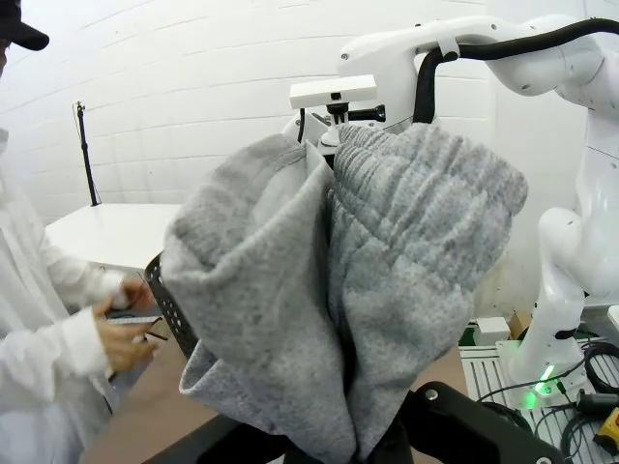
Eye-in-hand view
Operator: Is the spot at pixel <63, 173> farther from the camera than the spot at pixel <473, 69>, or is it the other way around?
(A) the spot at pixel <473, 69> (B) the spot at pixel <63, 173>
Robot: B
Operator: What's the camera's distance to the spot at pixel <292, 38>?
(A) 2.3 feet (B) 5.0 feet (C) 3.4 feet (D) 7.3 feet
Robot: B
Operator: Distance, the spot at pixel <292, 38> to the spot at pixel <174, 63>?
(A) 2.2 feet (B) 1.5 feet
Robot: A
Operator: Can you estimate how far the spot at pixel <119, 147> is from the spot at pixel <473, 69>?
(A) 6.7 feet (B) 4.3 feet (C) 10.4 feet (D) 16.2 feet
Robot: A
Operator: Which is farther out, the spot at pixel <174, 63> or the spot at pixel <119, 147>?
(A) the spot at pixel <119, 147> (B) the spot at pixel <174, 63>
Robot: A
Operator: From the camera, how far is the spot at pixel <486, 379>?
(A) 4.2 feet (B) 2.3 feet
Robot: B
Operator: What depth does the camera see the spot at pixel <572, 202> at?
(A) 2.2 feet (B) 4.8 feet
Robot: B
